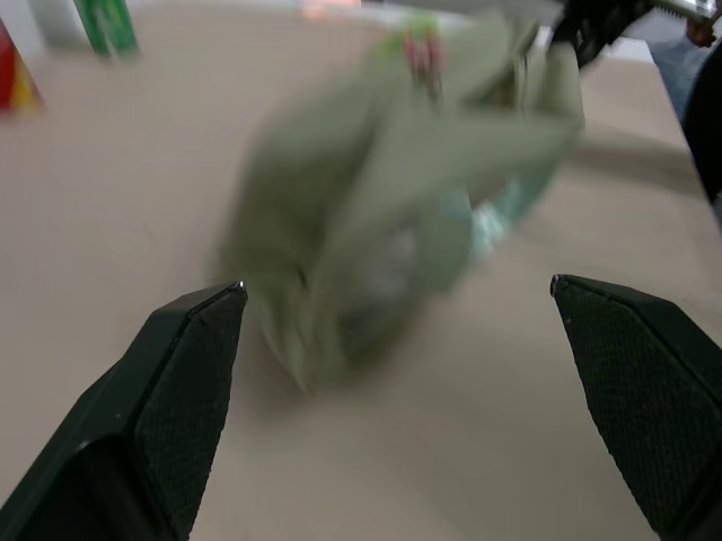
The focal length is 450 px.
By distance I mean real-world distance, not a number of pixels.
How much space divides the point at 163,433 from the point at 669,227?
1.449ft

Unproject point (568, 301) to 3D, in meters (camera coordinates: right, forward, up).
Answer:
(0.046, 0.098, -0.006)

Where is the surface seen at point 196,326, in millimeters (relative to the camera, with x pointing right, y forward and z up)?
(-28, 76, -9)

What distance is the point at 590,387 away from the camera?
88 mm

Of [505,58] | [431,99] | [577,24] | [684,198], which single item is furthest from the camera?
[684,198]

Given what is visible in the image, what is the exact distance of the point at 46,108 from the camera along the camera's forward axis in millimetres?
479

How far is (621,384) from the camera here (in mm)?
78

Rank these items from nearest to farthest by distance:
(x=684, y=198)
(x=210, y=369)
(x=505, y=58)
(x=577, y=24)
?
(x=210, y=369) → (x=505, y=58) → (x=577, y=24) → (x=684, y=198)

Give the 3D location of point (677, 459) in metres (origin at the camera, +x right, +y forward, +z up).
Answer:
(0.046, 0.064, -0.027)

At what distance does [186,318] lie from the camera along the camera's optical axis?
0.075m

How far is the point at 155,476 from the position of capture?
0.198ft

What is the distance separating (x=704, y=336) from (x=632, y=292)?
1.6cm

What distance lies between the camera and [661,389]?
6.8 centimetres

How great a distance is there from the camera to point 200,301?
84 millimetres

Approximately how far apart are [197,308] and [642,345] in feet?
0.249

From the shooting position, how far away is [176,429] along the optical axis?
0.217ft

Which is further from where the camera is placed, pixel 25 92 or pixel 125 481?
pixel 25 92

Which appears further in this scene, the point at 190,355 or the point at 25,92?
the point at 25,92

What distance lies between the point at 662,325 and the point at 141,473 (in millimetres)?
81

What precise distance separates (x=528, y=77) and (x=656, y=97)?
17.60 inches

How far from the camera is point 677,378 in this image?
6.4 centimetres

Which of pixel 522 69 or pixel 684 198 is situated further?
pixel 684 198
